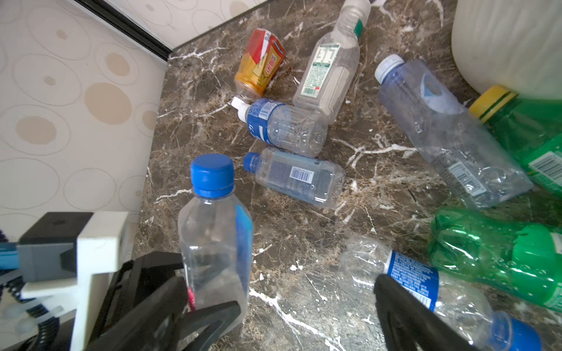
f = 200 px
**Question:** Which way does the green bottle at (500,254) travel if it's shoved inward, toward the photo's middle, left or right?
**Answer:** left

**Question:** Suppose the picture is rotated 360 degrees. Which side of the gripper would the green bottle at (500,254) then be on, left or right?
**Answer:** right

**Question:** When packing items in order from the camera's right side to its left side, would the gripper be packed after the blue cap at (211,166)?
**Answer:** no

**Question:** Is the gripper's right side, from the camera's view, the side facing the blue cap at (211,166)?
**Answer:** no

